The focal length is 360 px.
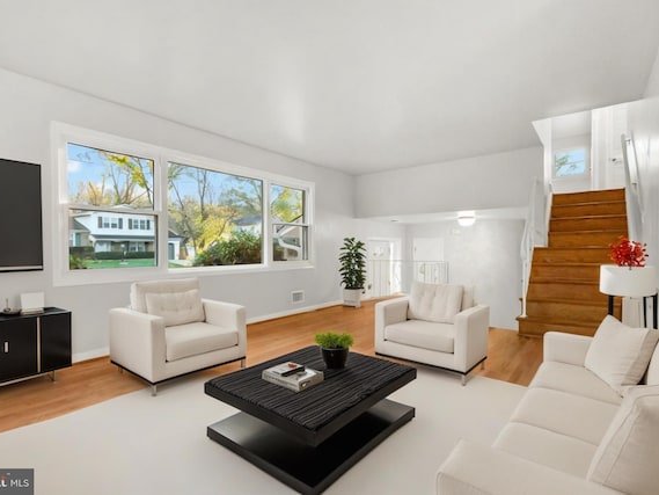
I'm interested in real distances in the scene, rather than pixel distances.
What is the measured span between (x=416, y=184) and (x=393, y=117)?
279 cm

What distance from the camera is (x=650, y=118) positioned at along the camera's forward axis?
3.46 meters

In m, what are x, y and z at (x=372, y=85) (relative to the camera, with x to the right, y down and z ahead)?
(0.43, -1.61, 3.64)

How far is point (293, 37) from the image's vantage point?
2.81m

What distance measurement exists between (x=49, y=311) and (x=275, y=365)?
2.35 meters

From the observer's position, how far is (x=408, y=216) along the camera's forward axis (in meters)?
7.55

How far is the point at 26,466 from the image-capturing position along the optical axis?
200cm

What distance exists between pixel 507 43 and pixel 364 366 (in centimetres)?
275

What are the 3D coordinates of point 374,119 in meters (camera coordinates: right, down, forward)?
(0.57, -1.62, 4.65)

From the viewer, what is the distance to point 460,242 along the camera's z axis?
926 centimetres

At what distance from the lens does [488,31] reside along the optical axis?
2.77 metres

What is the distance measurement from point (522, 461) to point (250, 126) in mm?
4663

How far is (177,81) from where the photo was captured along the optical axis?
356cm

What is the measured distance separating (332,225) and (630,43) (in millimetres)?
5168

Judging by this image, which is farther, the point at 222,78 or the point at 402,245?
the point at 402,245

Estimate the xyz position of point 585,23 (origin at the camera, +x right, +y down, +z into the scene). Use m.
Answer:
(1.87, -1.63, 2.69)

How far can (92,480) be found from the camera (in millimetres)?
1883

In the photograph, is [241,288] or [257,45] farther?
[241,288]

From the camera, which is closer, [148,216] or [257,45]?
[257,45]

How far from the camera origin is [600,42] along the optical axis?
116 inches

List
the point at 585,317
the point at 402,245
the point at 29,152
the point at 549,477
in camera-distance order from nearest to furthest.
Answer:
the point at 549,477 < the point at 29,152 < the point at 585,317 < the point at 402,245

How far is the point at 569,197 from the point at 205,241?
5.85 m

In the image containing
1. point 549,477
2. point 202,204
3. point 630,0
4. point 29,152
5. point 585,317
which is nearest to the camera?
point 549,477
